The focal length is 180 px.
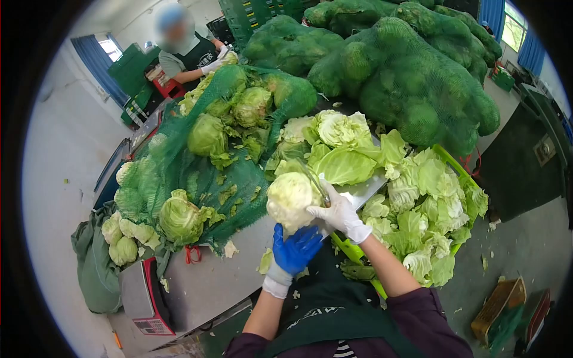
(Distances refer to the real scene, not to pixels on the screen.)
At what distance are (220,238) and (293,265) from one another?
28.2cm

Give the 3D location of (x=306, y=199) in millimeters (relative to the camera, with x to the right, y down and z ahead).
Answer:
(9, 25, 406)

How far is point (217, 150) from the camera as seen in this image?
58.7cm

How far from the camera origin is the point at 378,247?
1.137 ft

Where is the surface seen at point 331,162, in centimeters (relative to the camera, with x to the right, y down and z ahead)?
(8.3, -7.4, 52.5)

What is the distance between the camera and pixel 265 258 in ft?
1.60

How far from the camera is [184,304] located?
1.529ft

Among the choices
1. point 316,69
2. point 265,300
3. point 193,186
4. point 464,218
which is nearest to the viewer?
point 265,300

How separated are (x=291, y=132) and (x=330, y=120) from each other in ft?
0.48

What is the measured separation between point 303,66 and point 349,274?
92.6 centimetres

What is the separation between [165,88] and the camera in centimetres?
189.6

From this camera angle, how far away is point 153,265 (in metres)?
0.50

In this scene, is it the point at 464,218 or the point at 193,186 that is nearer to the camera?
the point at 464,218

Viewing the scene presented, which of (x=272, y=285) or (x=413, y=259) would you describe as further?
(x=413, y=259)

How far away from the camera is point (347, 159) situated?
0.52 meters

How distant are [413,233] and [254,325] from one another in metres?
0.50

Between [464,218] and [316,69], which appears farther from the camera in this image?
[316,69]

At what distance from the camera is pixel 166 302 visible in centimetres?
46.7

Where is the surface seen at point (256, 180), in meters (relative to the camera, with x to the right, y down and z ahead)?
(-0.155, -0.027, 0.595)

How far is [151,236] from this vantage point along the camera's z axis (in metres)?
0.58

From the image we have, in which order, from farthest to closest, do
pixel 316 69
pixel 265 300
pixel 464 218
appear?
pixel 316 69 > pixel 464 218 > pixel 265 300

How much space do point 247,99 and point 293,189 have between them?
1.330 ft

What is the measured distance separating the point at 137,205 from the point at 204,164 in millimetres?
361
